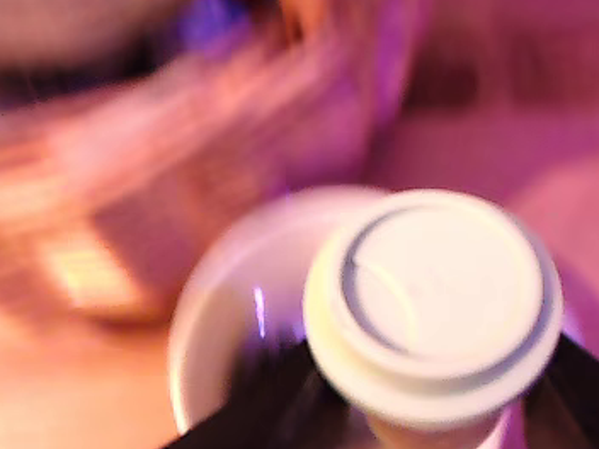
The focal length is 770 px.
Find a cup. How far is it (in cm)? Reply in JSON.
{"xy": [431, 298], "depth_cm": 9.4}
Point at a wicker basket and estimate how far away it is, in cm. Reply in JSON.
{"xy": [82, 201], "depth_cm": 16.6}
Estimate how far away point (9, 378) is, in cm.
25.8
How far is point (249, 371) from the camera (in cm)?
22.5
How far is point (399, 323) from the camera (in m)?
0.092
